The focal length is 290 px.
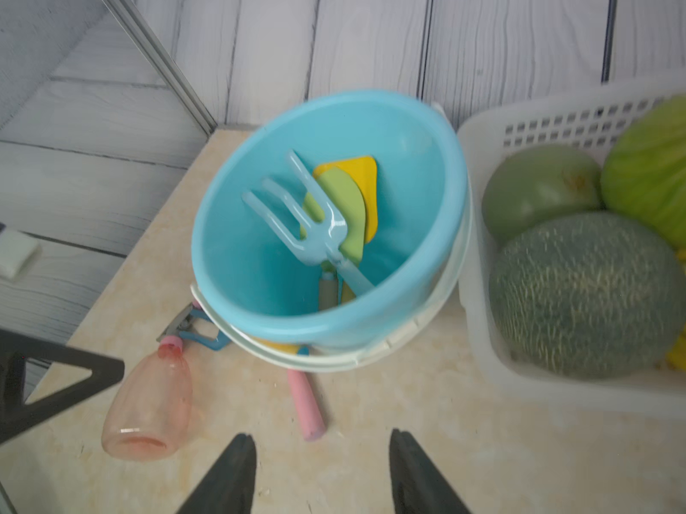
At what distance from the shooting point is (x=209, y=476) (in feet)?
0.223

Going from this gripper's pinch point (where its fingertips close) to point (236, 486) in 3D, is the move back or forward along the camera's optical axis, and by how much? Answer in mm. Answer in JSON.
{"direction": "back", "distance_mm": 24}

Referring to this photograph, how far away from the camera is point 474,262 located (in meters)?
0.241

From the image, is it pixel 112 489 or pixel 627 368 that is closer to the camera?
pixel 627 368

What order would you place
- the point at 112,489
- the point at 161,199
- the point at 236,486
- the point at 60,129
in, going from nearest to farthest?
the point at 236,486 < the point at 112,489 < the point at 60,129 < the point at 161,199

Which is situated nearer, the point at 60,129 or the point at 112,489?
the point at 112,489

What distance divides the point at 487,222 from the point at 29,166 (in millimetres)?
697

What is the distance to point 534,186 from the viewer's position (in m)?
0.278

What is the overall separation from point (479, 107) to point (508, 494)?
0.431m

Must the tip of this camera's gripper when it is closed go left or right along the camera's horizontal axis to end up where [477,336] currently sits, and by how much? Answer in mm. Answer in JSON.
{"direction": "right", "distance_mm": 104}

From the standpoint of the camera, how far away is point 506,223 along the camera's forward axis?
0.975ft

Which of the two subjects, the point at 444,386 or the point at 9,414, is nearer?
the point at 9,414

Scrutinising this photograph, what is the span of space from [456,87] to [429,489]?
47.0 cm

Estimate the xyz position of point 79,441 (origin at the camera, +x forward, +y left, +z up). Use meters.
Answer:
(0.381, 0.387, -0.252)

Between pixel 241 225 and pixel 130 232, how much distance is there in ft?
1.574

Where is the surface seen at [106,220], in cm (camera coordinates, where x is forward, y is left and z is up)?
(55.5, 48.1, 6.8)

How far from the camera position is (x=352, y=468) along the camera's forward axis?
0.927 ft

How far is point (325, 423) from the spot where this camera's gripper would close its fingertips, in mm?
247

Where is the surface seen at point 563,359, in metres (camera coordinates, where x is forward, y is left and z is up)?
(0.208, -0.152, -0.067)

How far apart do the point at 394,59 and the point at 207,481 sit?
1.604 feet

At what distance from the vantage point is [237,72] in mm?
553

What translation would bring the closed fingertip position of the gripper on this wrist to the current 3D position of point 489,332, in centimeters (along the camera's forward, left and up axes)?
(12.5, -11.3, 0.3)

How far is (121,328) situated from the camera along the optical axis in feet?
1.506

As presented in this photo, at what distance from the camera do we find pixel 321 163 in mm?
311

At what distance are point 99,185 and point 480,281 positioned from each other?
67.2cm

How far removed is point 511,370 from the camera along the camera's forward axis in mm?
200

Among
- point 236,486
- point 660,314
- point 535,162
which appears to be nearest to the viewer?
point 236,486
